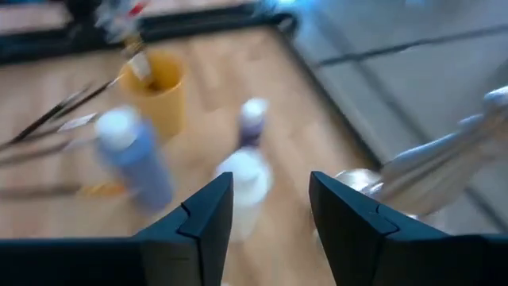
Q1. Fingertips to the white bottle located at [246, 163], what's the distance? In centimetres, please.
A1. 9.6cm

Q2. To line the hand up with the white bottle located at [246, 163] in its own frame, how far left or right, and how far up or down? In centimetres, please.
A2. left by 1.6cm, down by 3.2cm

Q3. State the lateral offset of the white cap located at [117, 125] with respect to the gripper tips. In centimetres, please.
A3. left by 12.2cm

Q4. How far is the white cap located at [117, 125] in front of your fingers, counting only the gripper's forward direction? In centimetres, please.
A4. 10.6cm

